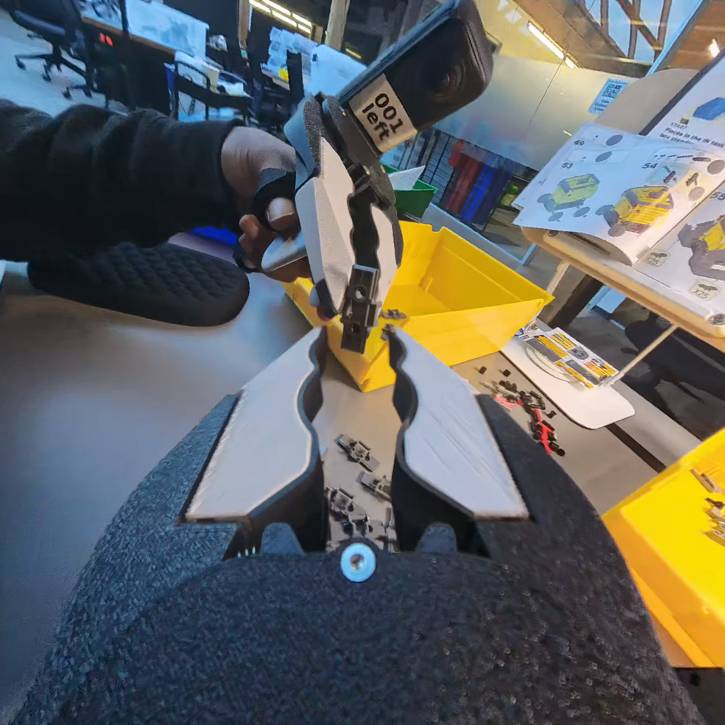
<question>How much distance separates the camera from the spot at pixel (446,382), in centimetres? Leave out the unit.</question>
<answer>9.9</answer>
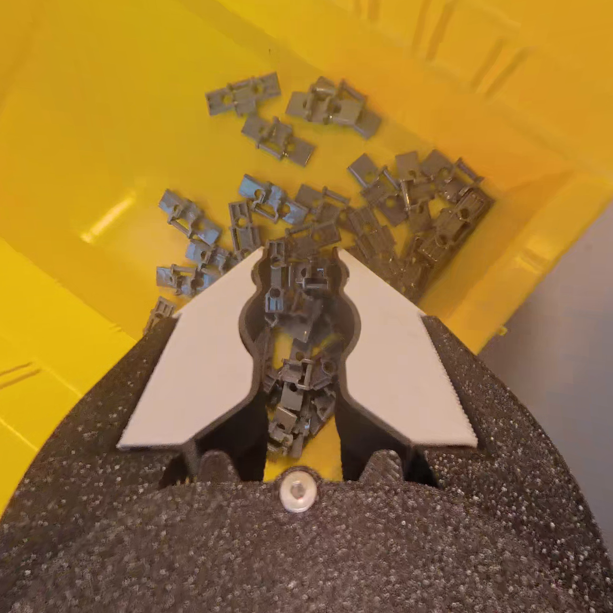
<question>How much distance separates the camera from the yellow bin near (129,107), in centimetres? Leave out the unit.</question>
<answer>17.4</answer>
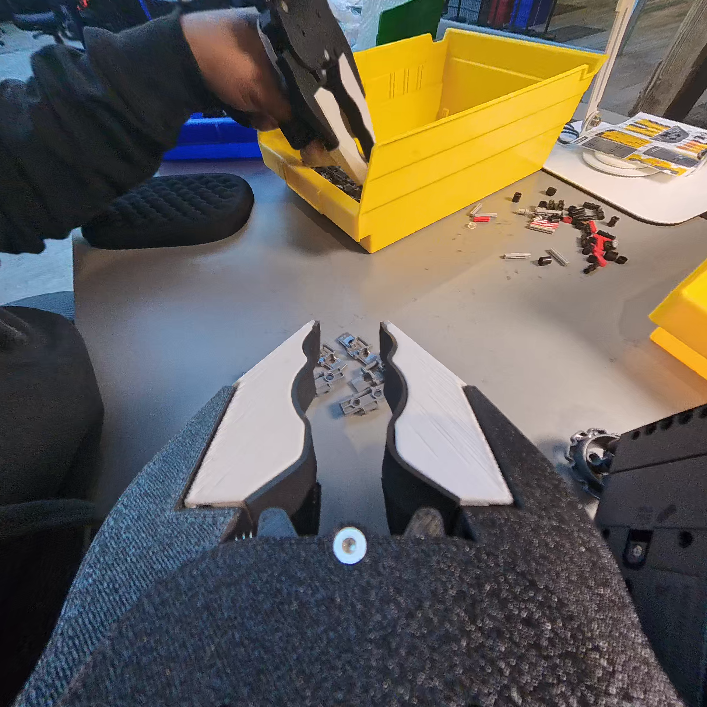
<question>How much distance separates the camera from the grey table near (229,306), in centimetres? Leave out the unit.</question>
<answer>26.9</answer>
